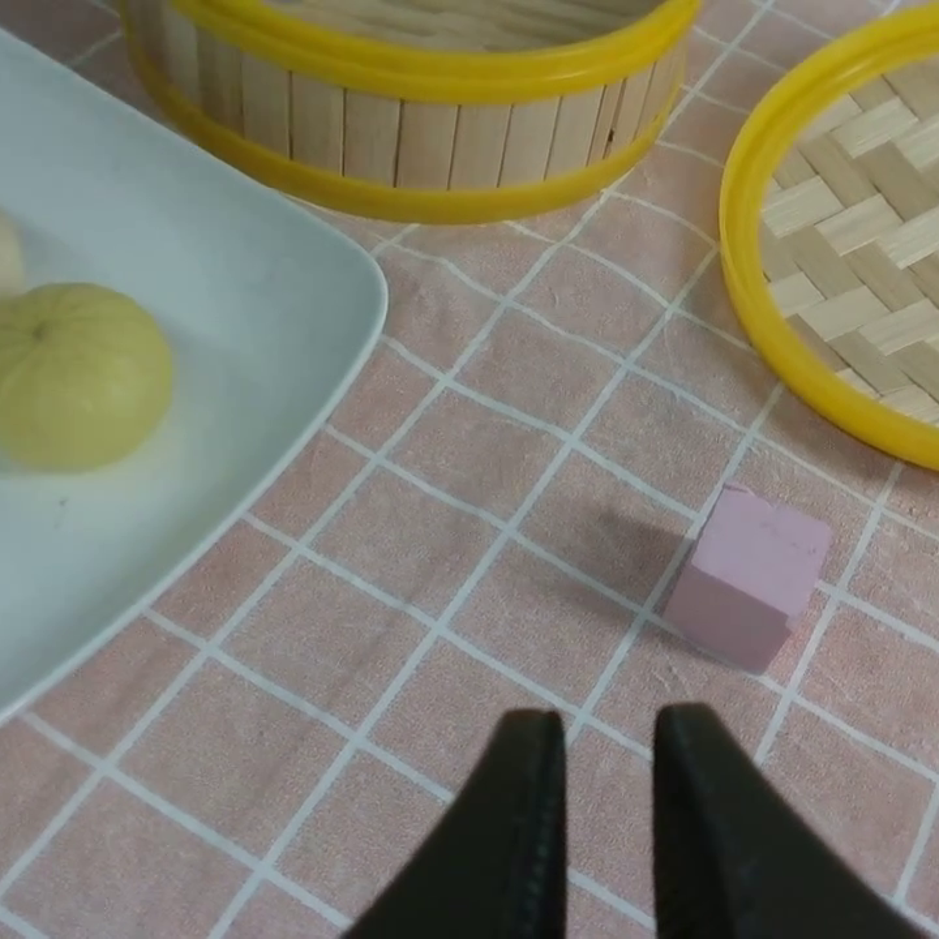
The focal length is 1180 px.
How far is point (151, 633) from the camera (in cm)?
32.2
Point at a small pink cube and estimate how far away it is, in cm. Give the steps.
Position in the image: (749, 575)
Edge pixels: (712, 654), (784, 506)
Size in the image = √((784 − 712)² + (654 − 506)²) = 165 px
Real size ≈ 4.8 cm
Depth = focal length × real size / size in the image = 1180 × 4.8 / 165 = 34.3 cm
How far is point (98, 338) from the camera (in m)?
0.32
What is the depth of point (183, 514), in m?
0.34
